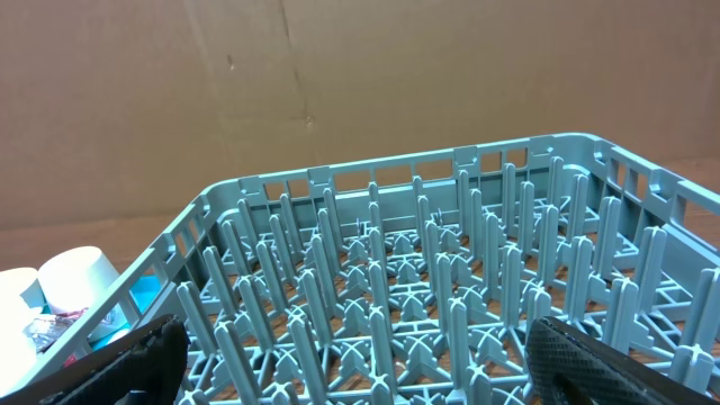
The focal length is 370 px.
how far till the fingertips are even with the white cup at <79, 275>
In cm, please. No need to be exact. 23cm.
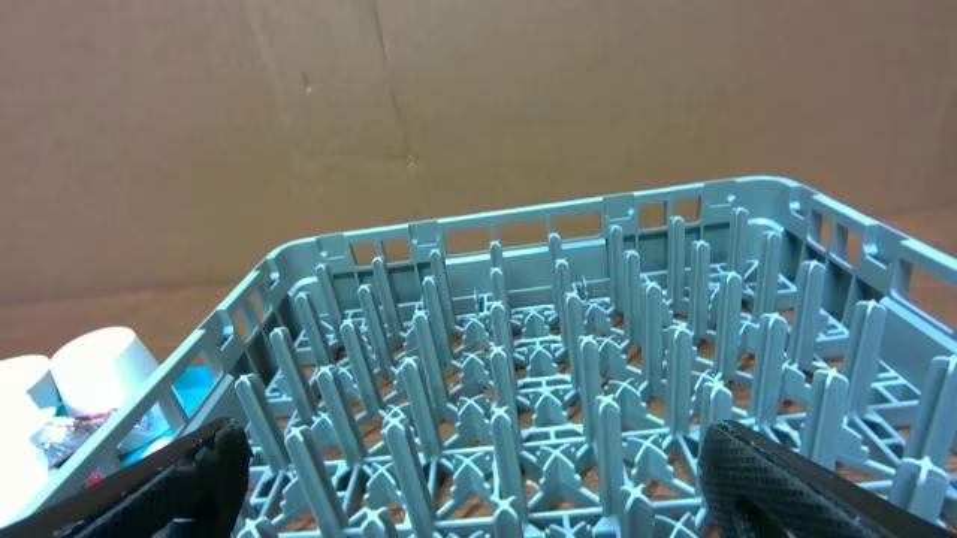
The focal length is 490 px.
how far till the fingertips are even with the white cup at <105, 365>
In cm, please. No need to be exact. 23cm.
